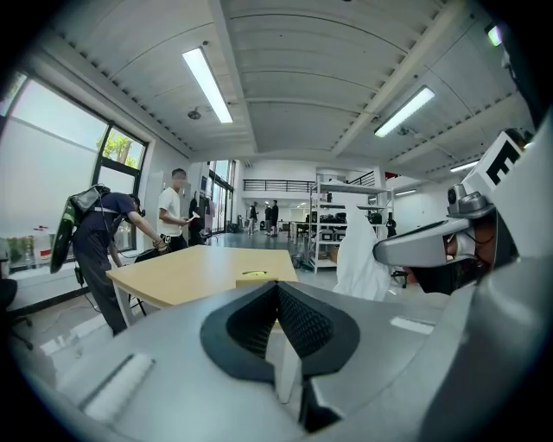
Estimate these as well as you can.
- Using depth, how far is the spot at pixel (294,144) from the spot at pixel (382,202)?
- 8.8 feet
- Guess how far the spot at pixel (215,285) is from the lens.
- 1.7 feet
- farther from camera: the spot at pixel (294,144) or the spot at pixel (198,195)?
- the spot at pixel (198,195)
- Would the spot at pixel (240,148) be farther from the viewpoint than the spot at pixel (226,216)?
- no
